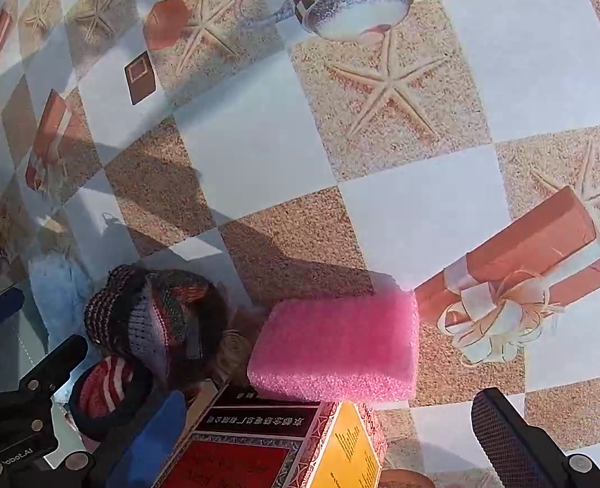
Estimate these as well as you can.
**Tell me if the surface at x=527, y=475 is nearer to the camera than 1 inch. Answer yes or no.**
No

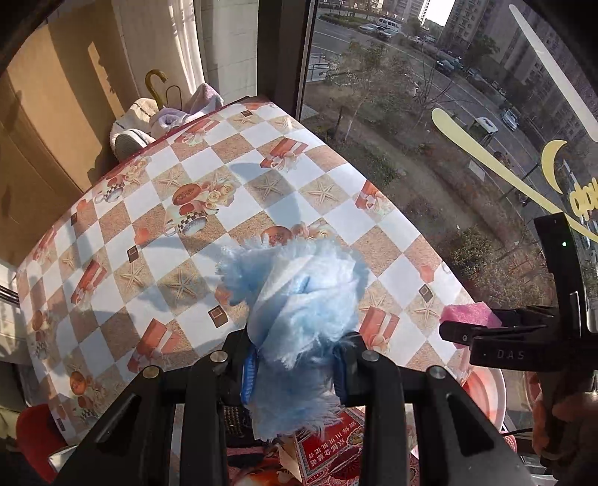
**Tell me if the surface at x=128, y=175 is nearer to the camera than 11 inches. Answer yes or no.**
No

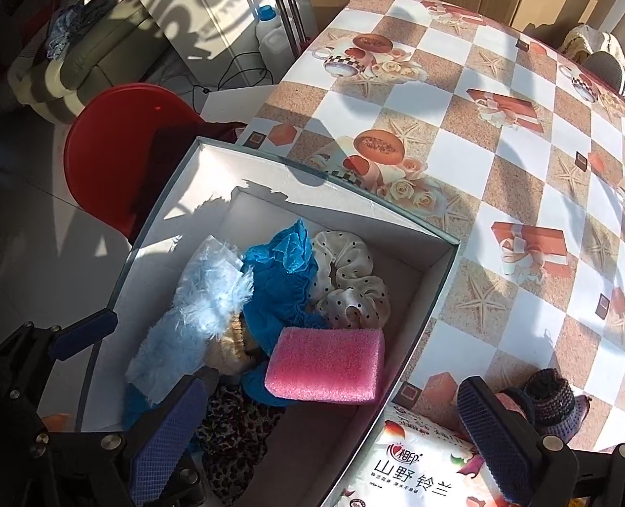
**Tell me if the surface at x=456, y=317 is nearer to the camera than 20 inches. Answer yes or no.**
Yes

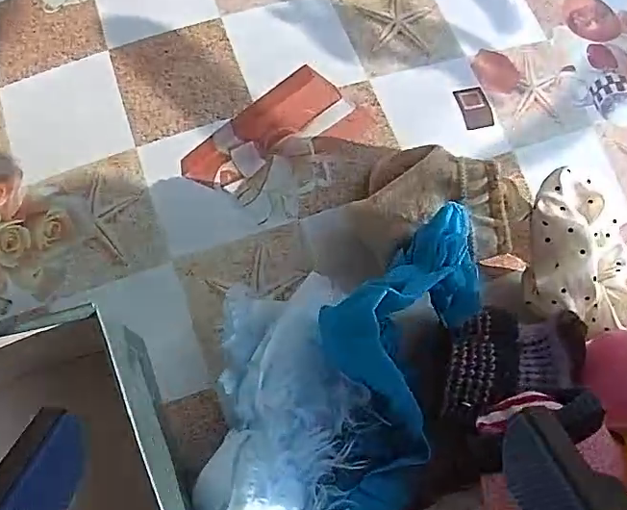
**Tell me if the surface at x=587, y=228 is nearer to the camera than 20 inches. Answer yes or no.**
Yes

